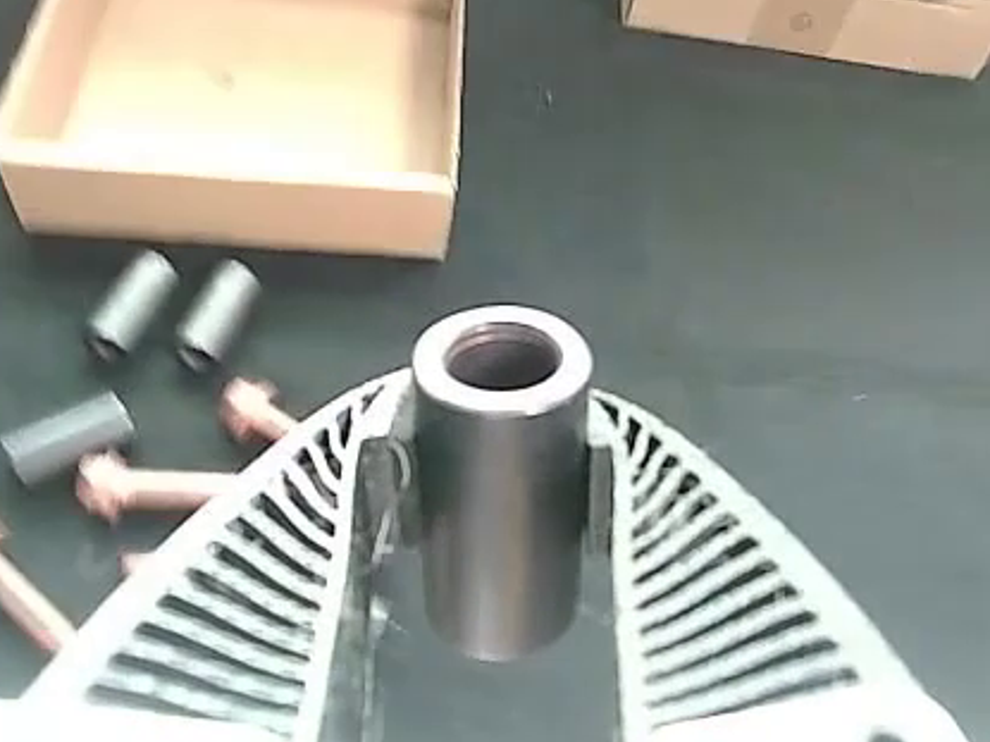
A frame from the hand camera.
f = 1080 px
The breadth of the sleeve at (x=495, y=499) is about 2 centimeters.
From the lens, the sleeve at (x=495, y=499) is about 12 centimeters away.
